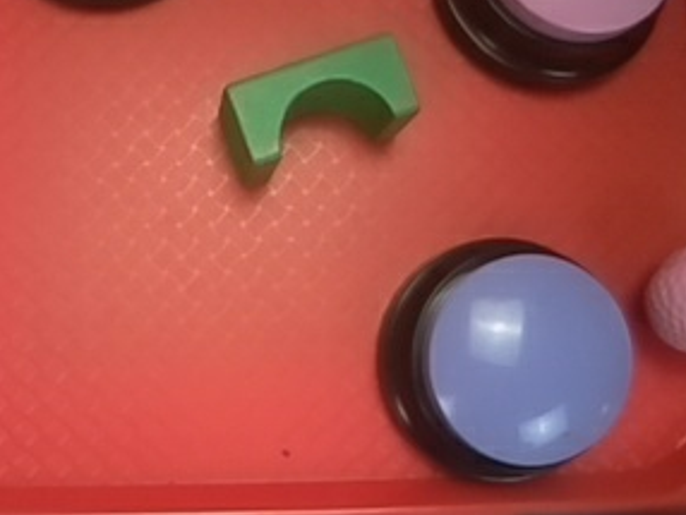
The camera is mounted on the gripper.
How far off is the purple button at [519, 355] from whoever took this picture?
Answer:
about 264 millimetres
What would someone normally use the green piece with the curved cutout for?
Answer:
It's a toy building block, normally used for making arches or bridges in play structures.
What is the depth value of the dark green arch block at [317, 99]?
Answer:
about 287 millimetres
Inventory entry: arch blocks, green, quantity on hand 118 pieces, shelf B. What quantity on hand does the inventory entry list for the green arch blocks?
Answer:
118 pieces
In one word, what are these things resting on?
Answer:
Tray
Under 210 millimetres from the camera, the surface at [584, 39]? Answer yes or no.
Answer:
no
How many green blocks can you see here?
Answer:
There is one green block.
